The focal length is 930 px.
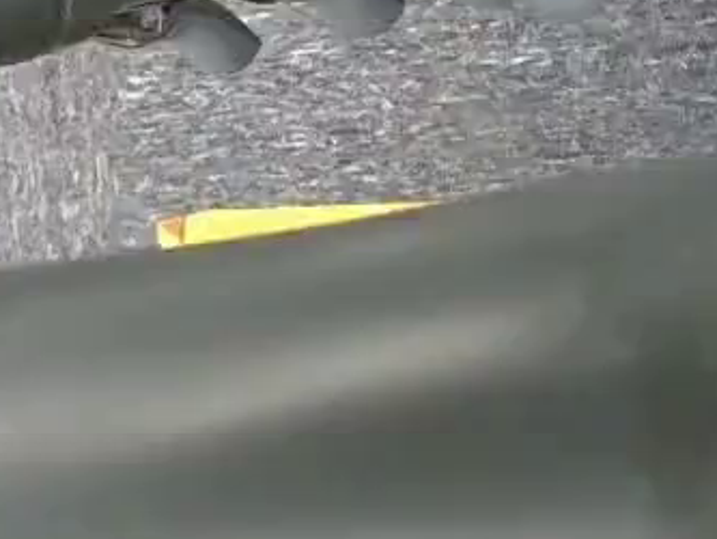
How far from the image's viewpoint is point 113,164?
0.767 meters

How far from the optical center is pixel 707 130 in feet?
1.845

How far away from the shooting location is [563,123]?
60.0 centimetres

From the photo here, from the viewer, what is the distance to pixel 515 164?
617 millimetres

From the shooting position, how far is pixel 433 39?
63.7 centimetres

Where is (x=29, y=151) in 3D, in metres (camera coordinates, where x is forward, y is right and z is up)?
(0.805, -0.290, 0.104)

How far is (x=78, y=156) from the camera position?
0.783 metres

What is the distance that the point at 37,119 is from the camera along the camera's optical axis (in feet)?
2.621

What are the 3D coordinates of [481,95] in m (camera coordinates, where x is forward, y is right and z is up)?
(0.624, 0.083, 0.118)

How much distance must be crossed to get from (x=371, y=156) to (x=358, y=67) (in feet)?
0.213

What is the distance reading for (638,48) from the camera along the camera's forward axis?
57.6cm

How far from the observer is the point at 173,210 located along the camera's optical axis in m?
0.743

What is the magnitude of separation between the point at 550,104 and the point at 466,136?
0.201ft

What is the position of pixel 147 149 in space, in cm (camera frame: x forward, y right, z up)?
(75.1, -17.3, 9.8)
